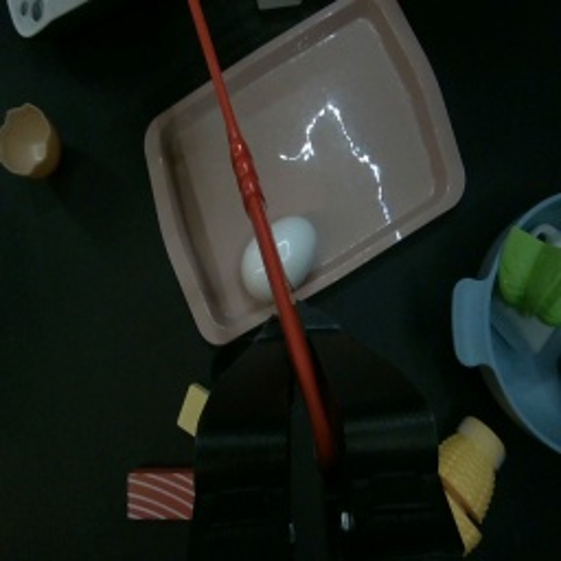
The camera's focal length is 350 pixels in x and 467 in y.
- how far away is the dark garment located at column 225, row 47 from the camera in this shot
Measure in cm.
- No dark garment in view, so I can't say.
- Report the depth value at the surface at column 143, row 520. Measure in cm.
- about 27.8 centimetres
